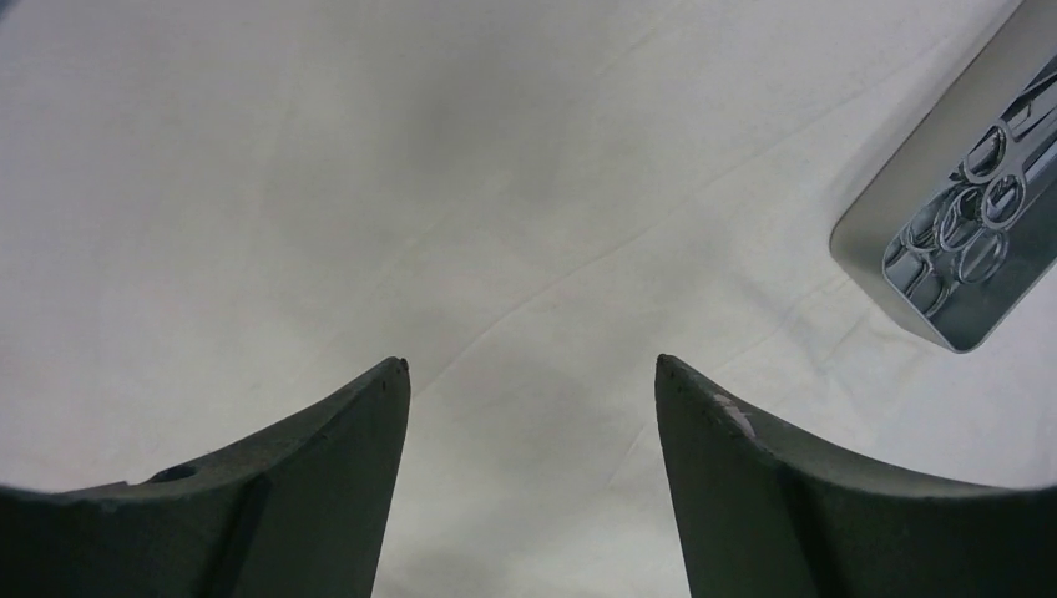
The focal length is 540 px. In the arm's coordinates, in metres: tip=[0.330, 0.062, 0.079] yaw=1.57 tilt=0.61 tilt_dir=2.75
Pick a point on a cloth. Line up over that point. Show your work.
Cloth: at (511, 192)
Where the gripper would land: (489, 299)
Gap right in the image ≈ 0.009 m
Gap up in the image ≈ 0.040 m
Image right, in the arm's axes = (cos(yaw), sin(yaw)) = (cos(1.57), sin(1.57)) = (0.001, 1.000)
Image up, in the arm's axes = (-sin(yaw), cos(yaw)) = (-1.000, 0.001)
Move = gap right × image right + gap up × image up = 0.009 × (0.001, 1.000) + 0.040 × (-1.000, 0.001) = (-0.040, 0.009) m
New position = tip + move = (0.330, 0.062) + (-0.040, 0.009) = (0.290, 0.071) m
Length of the move = √((-0.040)² + 0.009²) = 0.041 m
Lined up to begin with (within 0.02 m)? 0.041 ≥ 0.02, so no
